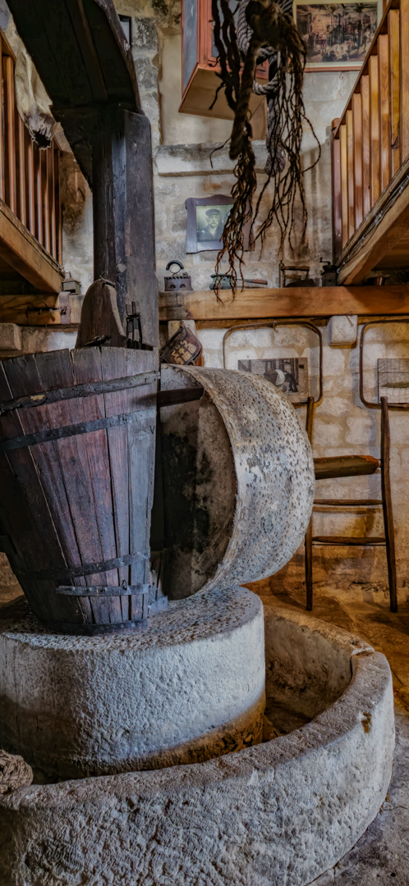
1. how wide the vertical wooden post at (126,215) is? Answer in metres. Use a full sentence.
The real-world width of the vertical wooden post at (126,215) is close to 0.231 metres.
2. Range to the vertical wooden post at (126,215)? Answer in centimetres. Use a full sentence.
Seen from the camera, the vertical wooden post at (126,215) lies at a depth of 239.8 centimetres.
